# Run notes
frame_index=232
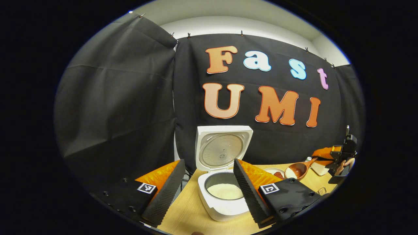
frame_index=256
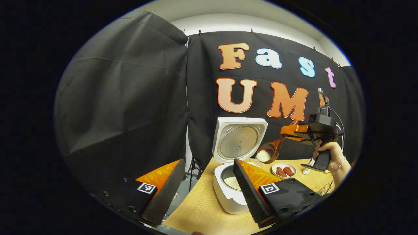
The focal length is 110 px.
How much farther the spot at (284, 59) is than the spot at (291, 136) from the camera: 353 millimetres.
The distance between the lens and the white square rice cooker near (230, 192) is 285 millimetres.
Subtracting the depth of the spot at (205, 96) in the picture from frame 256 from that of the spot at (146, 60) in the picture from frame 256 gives -455 millimetres.
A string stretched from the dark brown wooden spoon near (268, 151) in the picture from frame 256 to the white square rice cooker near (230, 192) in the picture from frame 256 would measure 218 millimetres.
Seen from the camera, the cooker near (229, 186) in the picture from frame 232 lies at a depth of 416 millimetres.
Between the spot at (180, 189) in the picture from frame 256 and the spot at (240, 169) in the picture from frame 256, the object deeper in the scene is the spot at (180, 189) in the picture from frame 256.
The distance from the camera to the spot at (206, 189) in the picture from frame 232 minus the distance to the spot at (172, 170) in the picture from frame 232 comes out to 210 millimetres.
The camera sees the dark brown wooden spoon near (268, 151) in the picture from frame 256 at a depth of 271 millimetres.
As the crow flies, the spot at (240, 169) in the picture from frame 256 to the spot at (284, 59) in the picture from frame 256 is 1014 millimetres.
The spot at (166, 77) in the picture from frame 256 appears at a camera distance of 649 millimetres.
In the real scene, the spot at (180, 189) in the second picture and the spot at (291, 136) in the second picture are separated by 1409 millimetres, point to point.
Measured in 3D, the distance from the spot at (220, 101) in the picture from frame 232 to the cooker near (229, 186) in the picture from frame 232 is 663 millimetres.
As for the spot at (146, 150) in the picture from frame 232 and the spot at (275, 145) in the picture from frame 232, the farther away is the spot at (275, 145) in the picture from frame 232.
